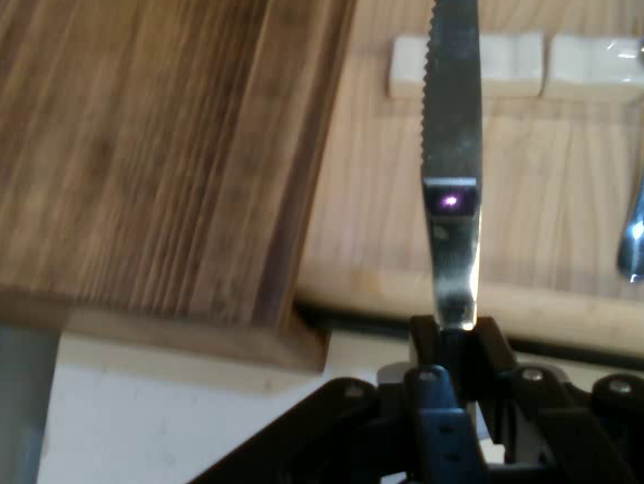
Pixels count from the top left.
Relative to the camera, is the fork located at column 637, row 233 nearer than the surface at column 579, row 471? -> nope
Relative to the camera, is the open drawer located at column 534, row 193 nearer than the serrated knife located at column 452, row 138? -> nope
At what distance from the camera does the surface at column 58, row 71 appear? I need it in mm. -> 412 millimeters, roughly.
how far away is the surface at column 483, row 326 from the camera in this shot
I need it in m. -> Estimated at 0.170 meters.
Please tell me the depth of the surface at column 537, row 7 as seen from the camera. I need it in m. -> The depth is 0.499 meters.
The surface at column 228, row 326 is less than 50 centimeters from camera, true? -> yep
